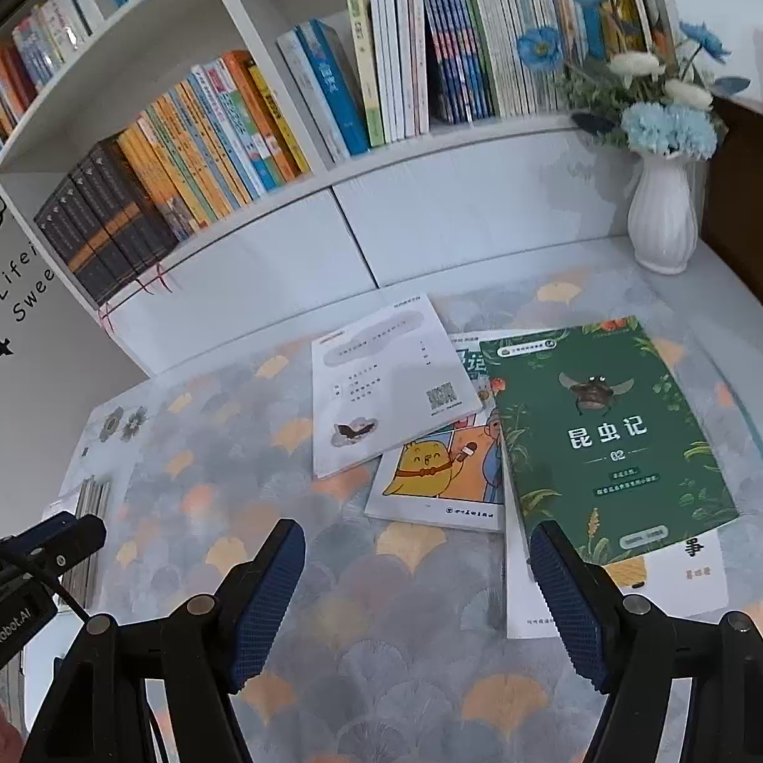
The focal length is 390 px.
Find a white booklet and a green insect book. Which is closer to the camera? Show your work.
White booklet: at (391, 379), depth ≈ 39.2 cm
Green insect book: at (610, 456), depth ≈ 26.3 cm
Depths: 26.3 < 39.2
Answer: green insect book
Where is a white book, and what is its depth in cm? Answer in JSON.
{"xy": [324, 117], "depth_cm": 35.7}
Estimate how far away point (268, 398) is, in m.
0.455
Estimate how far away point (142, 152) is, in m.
0.334
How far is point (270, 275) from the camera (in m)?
0.500
